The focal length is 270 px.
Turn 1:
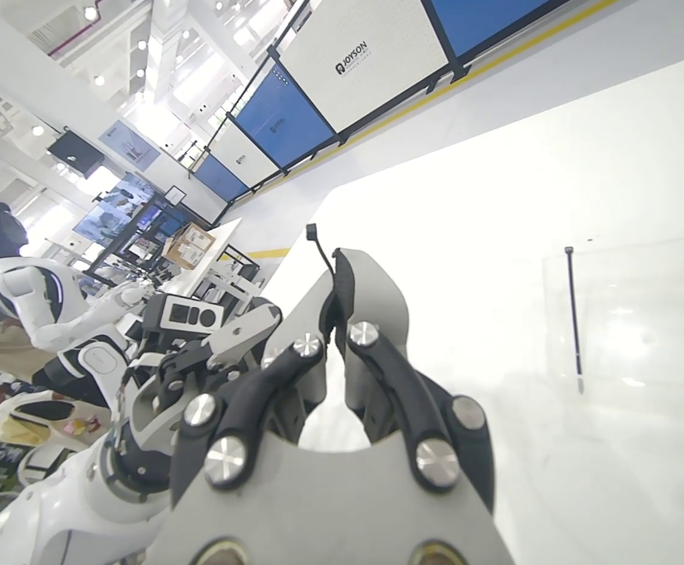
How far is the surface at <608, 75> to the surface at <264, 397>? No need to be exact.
70in
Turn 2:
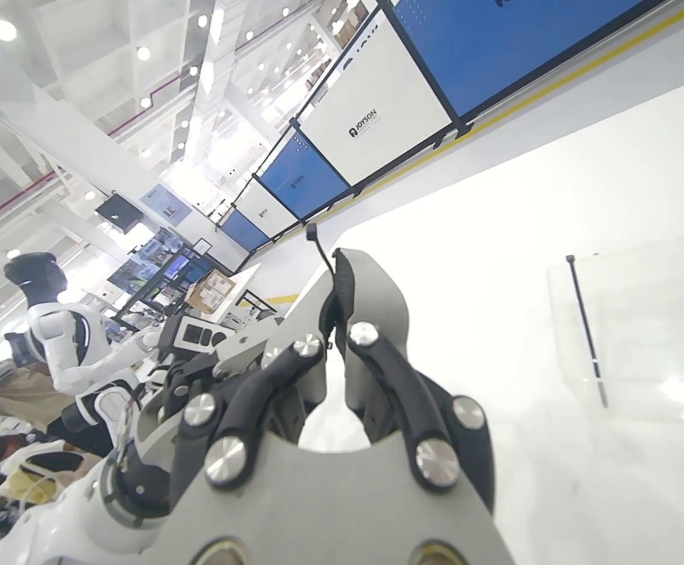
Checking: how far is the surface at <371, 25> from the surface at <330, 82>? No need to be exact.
19in
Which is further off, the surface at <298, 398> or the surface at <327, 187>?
the surface at <327, 187>
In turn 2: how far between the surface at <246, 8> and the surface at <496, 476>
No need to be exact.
238in
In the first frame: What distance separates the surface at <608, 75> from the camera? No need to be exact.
42in
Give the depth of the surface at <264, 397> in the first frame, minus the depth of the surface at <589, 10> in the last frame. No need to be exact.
-50in
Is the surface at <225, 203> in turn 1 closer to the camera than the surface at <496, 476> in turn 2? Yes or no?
no
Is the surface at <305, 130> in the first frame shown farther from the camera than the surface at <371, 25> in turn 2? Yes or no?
yes
